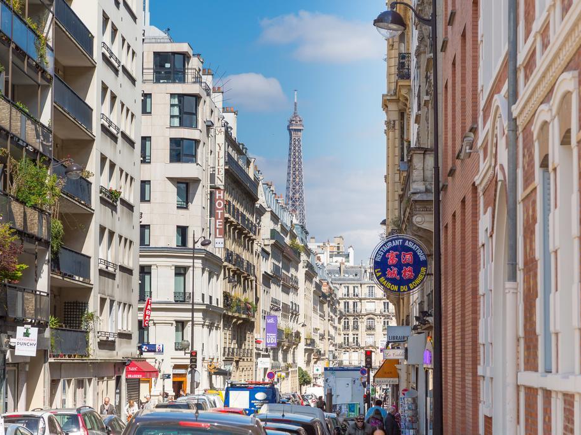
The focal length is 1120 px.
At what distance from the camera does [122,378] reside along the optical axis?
1979 inches

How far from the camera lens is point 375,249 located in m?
26.8

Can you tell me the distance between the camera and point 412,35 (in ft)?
161

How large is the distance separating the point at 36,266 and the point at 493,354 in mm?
23498

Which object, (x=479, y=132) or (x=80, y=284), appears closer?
(x=479, y=132)

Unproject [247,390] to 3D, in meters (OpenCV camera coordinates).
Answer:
(-1.51, 6.11, 39.52)

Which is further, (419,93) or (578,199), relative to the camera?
(419,93)

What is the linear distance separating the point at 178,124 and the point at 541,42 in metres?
60.3

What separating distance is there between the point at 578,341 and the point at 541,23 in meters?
3.29

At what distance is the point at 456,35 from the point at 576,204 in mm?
13697

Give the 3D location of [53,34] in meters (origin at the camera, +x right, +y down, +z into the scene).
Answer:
(-8.02, -6.21, 37.86)

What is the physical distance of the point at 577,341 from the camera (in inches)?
334

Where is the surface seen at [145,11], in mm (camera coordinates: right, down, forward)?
(-9432, -13421, 73035)

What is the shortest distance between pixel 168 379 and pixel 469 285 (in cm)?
5145

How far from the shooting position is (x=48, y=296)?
1447 inches

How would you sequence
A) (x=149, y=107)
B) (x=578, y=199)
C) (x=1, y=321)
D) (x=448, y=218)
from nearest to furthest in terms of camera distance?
(x=578, y=199) → (x=448, y=218) → (x=1, y=321) → (x=149, y=107)

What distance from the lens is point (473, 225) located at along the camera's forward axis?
731 inches

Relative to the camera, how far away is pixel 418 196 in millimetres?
27439

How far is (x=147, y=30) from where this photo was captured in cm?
7472

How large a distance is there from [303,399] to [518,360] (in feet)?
174

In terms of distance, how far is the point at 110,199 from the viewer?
46.2m

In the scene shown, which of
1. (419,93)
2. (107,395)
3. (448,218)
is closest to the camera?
(448,218)
